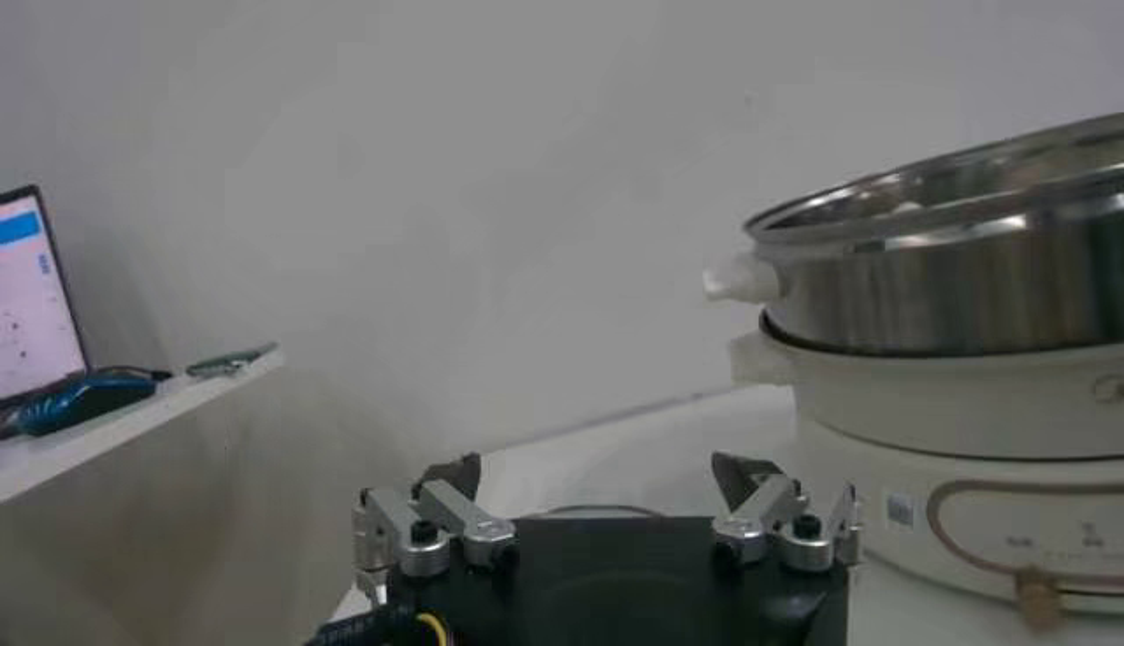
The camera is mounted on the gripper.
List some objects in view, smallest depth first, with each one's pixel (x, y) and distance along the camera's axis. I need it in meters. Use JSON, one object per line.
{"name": "stainless steel steamer pot", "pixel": [1015, 244], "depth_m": 0.247}
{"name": "white electric cooker", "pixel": [947, 332], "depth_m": 0.275}
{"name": "blue computer mouse", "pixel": [79, 399], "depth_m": 0.485}

